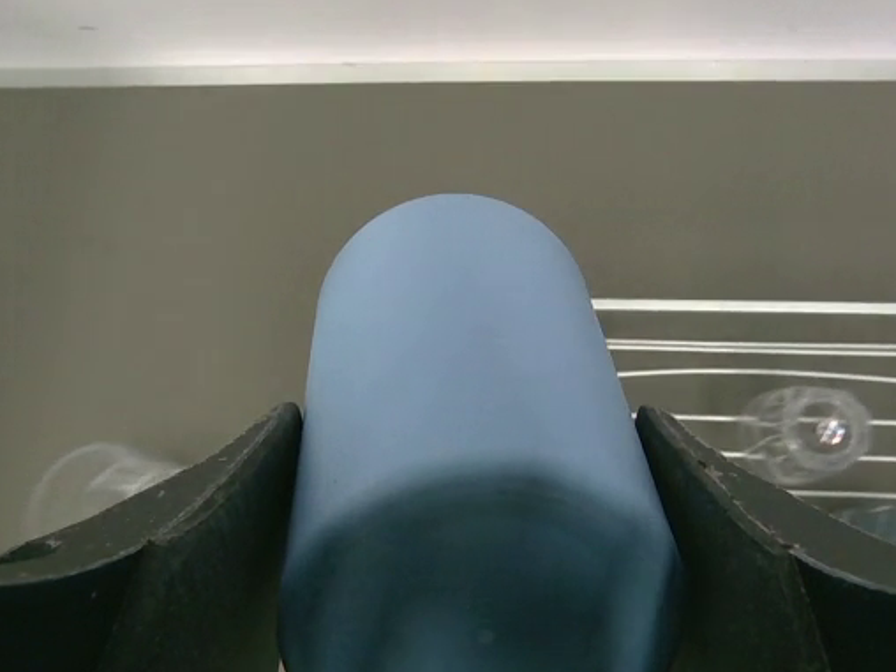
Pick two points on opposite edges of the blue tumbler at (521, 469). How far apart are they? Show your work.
Actual size ≈ 5.9 cm
Endpoints: (298, 469), (648, 469)
Size in the image = 648 - 298 = 350 px
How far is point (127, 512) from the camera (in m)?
0.09
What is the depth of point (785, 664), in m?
0.07
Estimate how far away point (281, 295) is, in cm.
56.2
